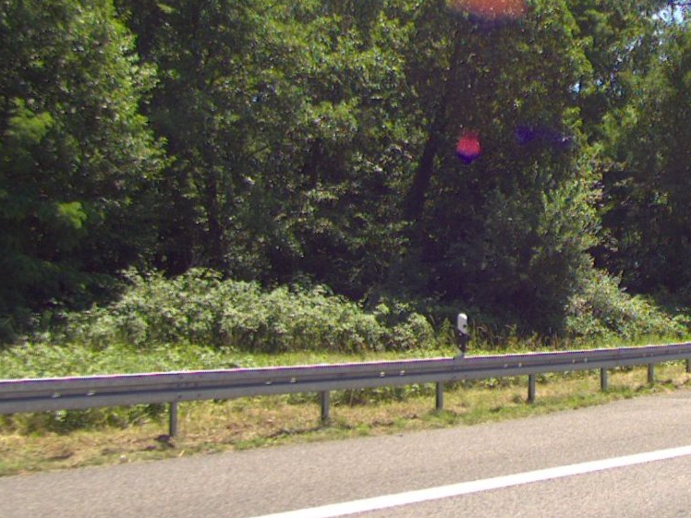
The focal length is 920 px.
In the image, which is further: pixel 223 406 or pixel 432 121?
pixel 432 121

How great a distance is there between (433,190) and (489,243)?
979 centimetres

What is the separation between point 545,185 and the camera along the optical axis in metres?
34.7

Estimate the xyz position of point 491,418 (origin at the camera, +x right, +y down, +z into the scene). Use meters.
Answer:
(1.86, 1.94, 11.36)

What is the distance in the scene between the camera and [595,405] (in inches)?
497

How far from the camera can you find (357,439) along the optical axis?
383 inches

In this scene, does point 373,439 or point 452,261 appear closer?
point 373,439

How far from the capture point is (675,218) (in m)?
43.8

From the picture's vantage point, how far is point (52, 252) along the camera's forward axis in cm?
2722

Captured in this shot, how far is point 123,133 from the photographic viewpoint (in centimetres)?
2759

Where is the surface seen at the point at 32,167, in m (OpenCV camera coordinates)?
(-9.92, -2.80, 30.88)

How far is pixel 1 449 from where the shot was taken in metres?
8.97

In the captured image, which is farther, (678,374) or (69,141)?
(69,141)

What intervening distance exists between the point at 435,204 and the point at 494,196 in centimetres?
247

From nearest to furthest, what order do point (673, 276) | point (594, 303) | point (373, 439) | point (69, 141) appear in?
1. point (373, 439)
2. point (69, 141)
3. point (594, 303)
4. point (673, 276)

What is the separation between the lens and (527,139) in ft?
121

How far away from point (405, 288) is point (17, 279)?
1372 centimetres

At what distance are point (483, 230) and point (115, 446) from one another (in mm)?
28903

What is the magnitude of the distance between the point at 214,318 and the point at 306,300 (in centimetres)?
397

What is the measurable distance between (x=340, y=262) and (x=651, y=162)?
17.7 meters

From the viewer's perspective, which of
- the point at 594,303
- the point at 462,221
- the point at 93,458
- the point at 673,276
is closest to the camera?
the point at 93,458

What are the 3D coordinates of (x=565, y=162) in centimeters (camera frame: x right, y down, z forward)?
(929, -390, 3796)

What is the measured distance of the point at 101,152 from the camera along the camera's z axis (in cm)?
2651
